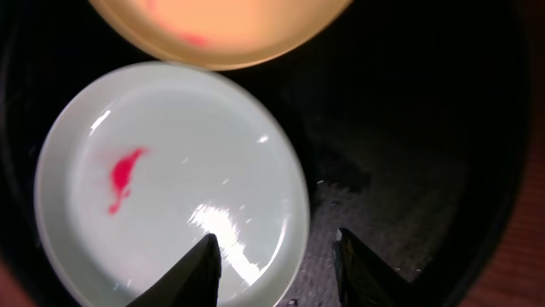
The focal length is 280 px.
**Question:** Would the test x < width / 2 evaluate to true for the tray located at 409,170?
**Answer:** No.

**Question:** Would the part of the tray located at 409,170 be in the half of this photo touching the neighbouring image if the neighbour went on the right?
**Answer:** Yes.

